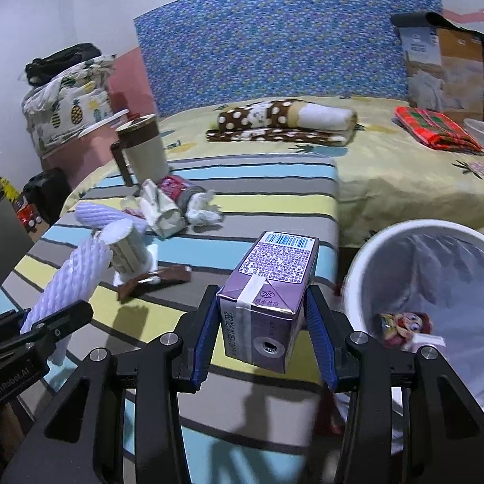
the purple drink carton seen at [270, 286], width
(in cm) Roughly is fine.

4 centimetres

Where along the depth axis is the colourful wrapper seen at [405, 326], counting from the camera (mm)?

263 millimetres

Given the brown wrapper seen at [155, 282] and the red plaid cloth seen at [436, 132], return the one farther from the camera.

the red plaid cloth

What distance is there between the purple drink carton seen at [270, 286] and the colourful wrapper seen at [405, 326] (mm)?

262 millimetres

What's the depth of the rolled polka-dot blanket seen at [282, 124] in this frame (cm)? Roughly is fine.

73 centimetres

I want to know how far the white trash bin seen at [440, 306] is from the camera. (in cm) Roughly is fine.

27 centimetres

